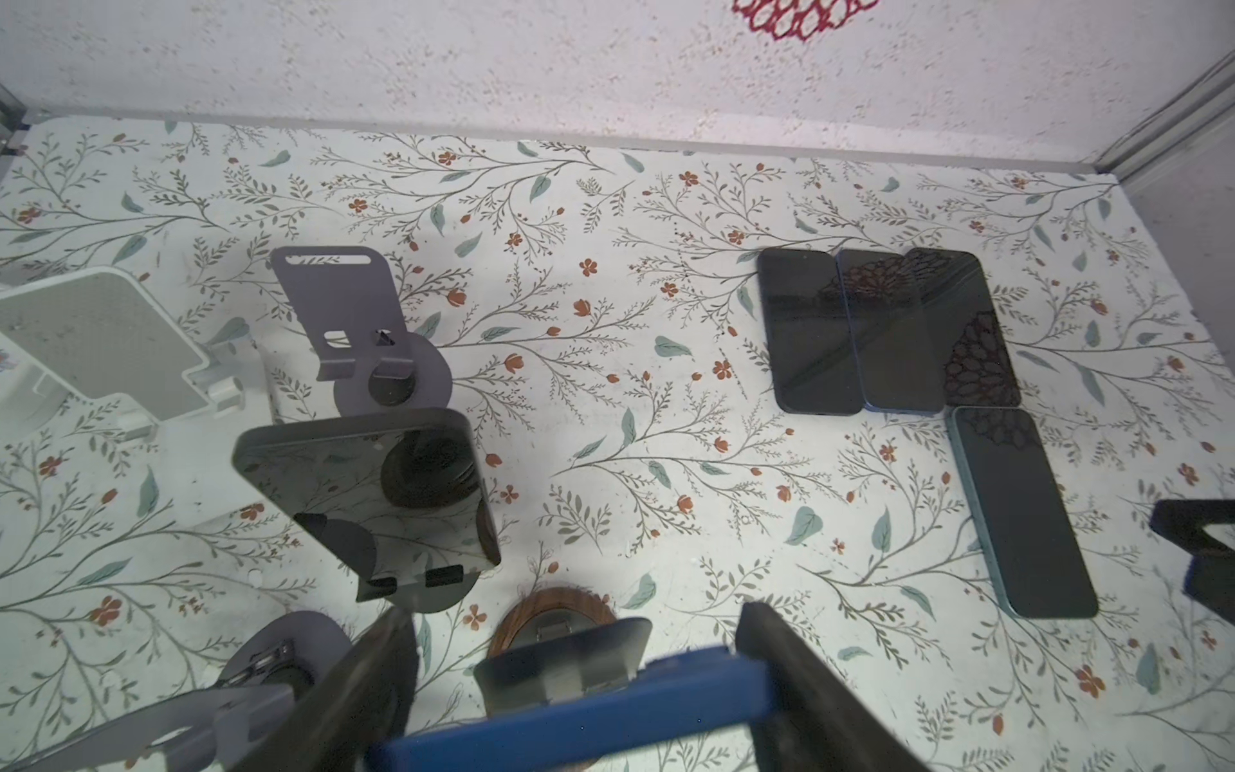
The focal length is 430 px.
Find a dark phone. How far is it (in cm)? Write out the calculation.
Pixel: (898, 374)
Edges: (876, 252), (906, 412)
Apparent span = sqrt((906 - 876)^2 + (412 - 252)^2) = 163 px
Real span ≈ 14.3 cm
Distance = focal length * real span / apparent span = 430 * 14.3 / 163 = 37.7 cm
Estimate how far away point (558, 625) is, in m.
0.269
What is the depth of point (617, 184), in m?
0.413
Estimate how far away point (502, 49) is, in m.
0.394
